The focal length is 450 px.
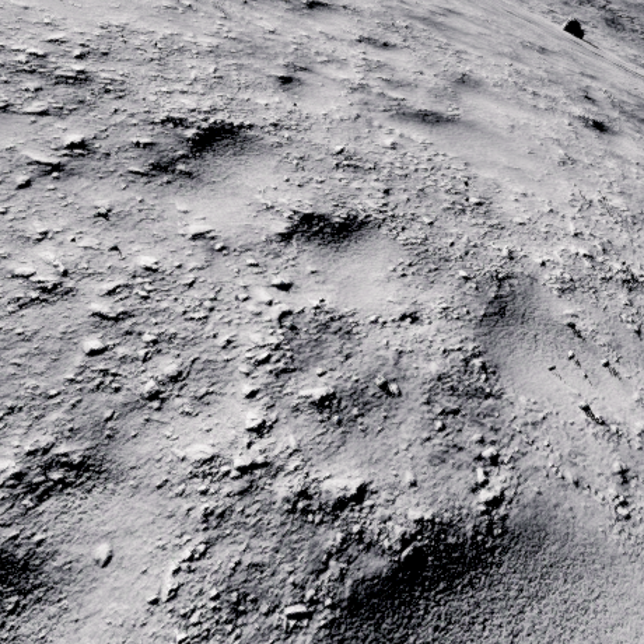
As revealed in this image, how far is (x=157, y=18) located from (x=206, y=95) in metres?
1.40

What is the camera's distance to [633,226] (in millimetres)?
4227

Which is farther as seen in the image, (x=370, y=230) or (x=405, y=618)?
(x=370, y=230)

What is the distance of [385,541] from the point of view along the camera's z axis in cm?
156

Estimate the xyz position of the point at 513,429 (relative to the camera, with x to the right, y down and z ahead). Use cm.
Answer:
(89, 51, 209)

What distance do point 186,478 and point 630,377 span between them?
2.51m

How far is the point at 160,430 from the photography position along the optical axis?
1614 mm

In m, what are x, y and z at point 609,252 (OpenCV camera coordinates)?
(2.24, -0.52, 3.63)

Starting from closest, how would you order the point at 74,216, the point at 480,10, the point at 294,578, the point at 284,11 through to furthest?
the point at 294,578 → the point at 74,216 → the point at 284,11 → the point at 480,10

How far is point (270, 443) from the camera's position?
170 centimetres

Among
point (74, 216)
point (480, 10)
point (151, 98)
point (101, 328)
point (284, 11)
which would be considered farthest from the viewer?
point (480, 10)

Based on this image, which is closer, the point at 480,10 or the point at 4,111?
the point at 4,111

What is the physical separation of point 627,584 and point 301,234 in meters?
2.22

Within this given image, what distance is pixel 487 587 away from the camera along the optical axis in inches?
60.9

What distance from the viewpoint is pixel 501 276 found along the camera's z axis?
2.94 meters

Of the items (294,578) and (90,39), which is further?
(90,39)

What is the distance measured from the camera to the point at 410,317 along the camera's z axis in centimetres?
243

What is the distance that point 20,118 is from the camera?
2602 millimetres

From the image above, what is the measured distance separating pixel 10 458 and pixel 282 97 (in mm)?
3338

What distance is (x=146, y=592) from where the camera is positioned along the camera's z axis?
1.26 meters

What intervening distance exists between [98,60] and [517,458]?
12.1 ft

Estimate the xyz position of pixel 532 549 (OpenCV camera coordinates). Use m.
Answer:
(0.82, 0.89, 1.70)

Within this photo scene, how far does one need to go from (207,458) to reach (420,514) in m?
0.83
